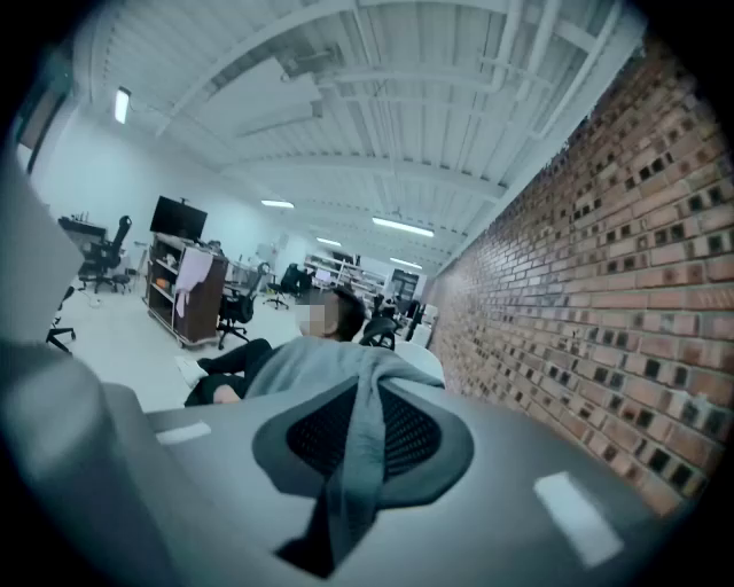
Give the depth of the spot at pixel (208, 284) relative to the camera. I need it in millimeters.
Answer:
1344 mm
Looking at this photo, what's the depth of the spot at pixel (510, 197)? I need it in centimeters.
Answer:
125.1 cm
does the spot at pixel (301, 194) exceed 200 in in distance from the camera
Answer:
no
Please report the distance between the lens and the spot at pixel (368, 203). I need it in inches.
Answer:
127.9 in
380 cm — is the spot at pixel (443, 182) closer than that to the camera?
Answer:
yes
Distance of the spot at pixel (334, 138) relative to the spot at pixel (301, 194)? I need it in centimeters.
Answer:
209.0 cm
